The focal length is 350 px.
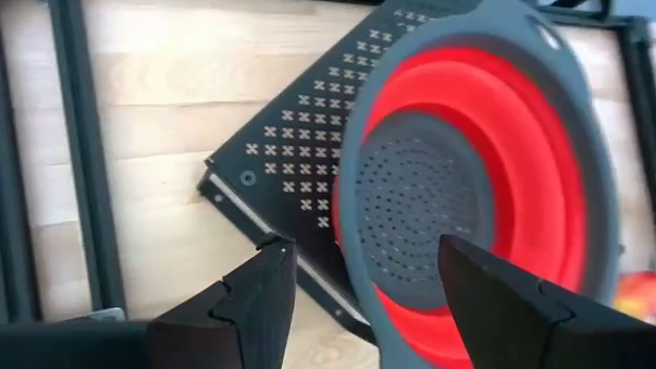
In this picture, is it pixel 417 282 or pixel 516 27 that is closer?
pixel 516 27

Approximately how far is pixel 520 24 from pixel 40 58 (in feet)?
1.145

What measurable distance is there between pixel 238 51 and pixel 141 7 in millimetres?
92

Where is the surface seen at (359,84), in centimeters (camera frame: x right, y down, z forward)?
(2.2, -7.1, 24.9)

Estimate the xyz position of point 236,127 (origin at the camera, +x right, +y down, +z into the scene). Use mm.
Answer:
(-90, -56, 349)

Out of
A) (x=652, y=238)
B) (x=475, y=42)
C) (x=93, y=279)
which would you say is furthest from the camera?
(x=652, y=238)

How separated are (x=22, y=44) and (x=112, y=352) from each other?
0.349 m

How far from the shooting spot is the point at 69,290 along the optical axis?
0.918 ft

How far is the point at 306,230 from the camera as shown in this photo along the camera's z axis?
22.3 cm

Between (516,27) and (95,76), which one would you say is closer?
(516,27)

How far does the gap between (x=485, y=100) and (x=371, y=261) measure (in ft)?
0.438

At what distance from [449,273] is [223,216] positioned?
0.896ft

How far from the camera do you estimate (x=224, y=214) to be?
33.5 cm

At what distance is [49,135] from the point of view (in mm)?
281

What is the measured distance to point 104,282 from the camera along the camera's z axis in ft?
0.918

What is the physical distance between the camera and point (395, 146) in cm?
25.5

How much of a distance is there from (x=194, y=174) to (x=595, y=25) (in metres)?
0.722

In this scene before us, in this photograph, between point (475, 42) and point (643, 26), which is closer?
point (475, 42)

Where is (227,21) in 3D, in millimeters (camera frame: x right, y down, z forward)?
(-101, -165, 357)

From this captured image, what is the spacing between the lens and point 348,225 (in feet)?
0.475

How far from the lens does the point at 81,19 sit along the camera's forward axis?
0.287 m

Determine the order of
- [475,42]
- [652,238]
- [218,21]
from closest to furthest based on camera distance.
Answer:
[475,42] < [218,21] < [652,238]

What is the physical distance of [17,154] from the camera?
0.888 ft
